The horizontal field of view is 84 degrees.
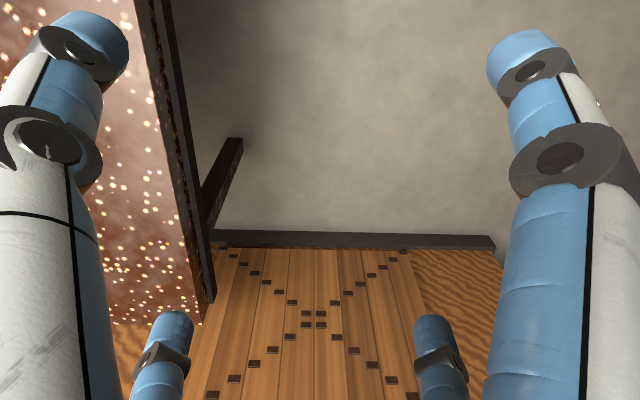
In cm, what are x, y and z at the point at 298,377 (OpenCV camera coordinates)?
(-6.3, 51.6, 103.9)

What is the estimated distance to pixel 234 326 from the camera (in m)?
1.179

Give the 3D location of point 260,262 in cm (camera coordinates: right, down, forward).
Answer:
(-24.0, 25.2, 144.0)

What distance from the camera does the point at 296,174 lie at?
4.870 feet

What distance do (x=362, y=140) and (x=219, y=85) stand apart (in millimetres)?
571

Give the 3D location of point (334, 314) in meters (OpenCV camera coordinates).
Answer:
(0.050, 0.396, 1.236)

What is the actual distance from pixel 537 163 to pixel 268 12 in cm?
126.8

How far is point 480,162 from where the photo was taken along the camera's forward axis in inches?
57.73

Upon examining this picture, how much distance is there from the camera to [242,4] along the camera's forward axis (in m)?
1.148

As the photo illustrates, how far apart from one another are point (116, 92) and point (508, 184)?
4.912ft

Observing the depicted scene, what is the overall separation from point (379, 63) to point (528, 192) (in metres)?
1.293

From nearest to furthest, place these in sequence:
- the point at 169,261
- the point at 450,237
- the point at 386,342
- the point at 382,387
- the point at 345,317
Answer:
the point at 169,261 < the point at 382,387 < the point at 386,342 < the point at 345,317 < the point at 450,237

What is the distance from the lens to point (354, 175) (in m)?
1.491

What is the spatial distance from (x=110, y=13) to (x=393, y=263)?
1264 mm

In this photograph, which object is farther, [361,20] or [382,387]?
[361,20]

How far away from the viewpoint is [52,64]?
0.073 m

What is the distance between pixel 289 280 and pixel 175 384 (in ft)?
4.116

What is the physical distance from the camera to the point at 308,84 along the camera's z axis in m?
1.287

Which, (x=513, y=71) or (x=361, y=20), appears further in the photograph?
(x=361, y=20)

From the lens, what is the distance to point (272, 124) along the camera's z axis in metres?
1.366

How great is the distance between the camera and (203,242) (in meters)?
0.730

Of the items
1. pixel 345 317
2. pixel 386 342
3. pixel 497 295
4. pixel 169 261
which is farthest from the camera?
pixel 497 295

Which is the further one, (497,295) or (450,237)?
(450,237)
